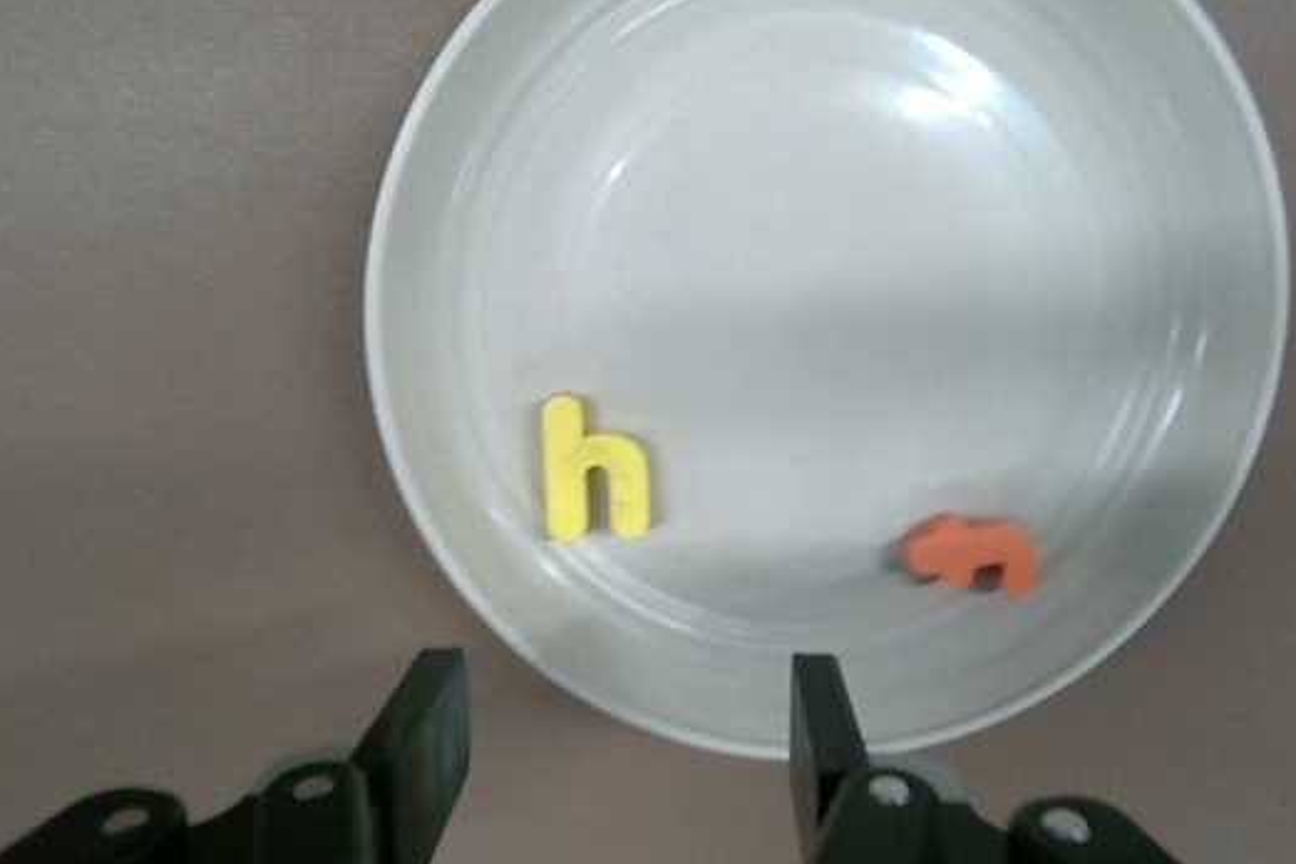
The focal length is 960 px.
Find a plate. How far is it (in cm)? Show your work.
Position in the image: (835, 162)
Edges: (365, 317), (1285, 266)
Apparent span = √((1285 - 365)² + (317 - 266)²) = 921 px
Real span ≈ 19.7 cm
Depth = focal length × real span / apparent span = 960 × 19.7 / 921 = 20.5 cm
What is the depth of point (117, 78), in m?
0.211
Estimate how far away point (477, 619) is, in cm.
23.5
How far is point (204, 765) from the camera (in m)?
0.237
